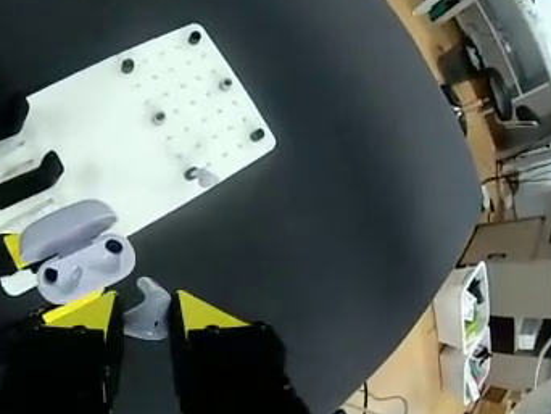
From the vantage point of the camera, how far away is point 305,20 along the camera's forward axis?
40.1 centimetres

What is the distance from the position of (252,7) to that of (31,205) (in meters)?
0.33

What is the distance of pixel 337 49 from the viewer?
0.42 metres

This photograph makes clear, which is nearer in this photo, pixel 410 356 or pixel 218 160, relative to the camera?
pixel 218 160

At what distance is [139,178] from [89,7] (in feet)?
0.64

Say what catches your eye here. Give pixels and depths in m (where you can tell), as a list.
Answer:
- small pale earbud (145, 310)
- white pegged board (150, 128): 0.288 m

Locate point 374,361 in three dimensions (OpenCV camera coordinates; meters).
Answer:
(0.146, 0.202, 0.412)

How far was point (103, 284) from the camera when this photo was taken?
140 millimetres

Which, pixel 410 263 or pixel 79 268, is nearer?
pixel 79 268

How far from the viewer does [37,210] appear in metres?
0.23

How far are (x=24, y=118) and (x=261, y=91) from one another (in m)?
0.24

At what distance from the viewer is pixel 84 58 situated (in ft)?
0.87

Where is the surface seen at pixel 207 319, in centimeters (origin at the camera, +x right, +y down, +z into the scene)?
(-1.8, 3.3, 9.3)

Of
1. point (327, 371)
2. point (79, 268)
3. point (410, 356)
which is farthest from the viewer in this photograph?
point (410, 356)

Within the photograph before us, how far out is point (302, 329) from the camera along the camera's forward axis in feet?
1.18

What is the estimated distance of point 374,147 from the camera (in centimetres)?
43.0

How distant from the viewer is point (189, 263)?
30.2cm

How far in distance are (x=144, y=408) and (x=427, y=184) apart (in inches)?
18.24
